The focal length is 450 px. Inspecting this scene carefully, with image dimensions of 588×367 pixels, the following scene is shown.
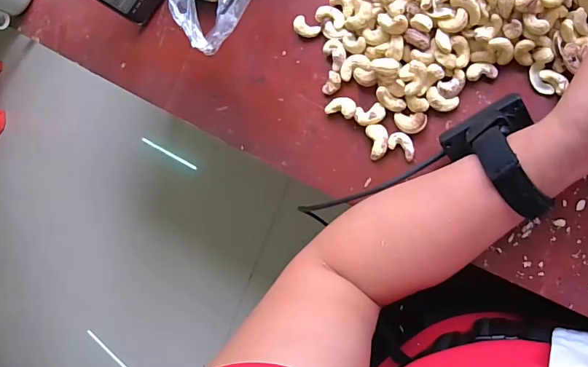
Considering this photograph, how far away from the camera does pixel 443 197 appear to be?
27.9 centimetres

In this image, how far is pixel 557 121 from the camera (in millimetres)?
233

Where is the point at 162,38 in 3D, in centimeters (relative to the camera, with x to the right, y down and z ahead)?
(-15.7, -16.8, 49.4)

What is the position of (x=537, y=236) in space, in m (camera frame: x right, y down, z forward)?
(0.185, 0.044, 0.306)

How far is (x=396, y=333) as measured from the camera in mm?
432

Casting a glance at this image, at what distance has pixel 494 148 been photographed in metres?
0.26

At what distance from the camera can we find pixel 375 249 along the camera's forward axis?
0.30m

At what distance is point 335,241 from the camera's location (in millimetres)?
321

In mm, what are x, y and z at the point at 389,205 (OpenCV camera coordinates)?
(65, 16, 300)

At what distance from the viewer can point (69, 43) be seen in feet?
1.90

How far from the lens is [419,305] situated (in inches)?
17.14

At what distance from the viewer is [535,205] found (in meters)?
0.26
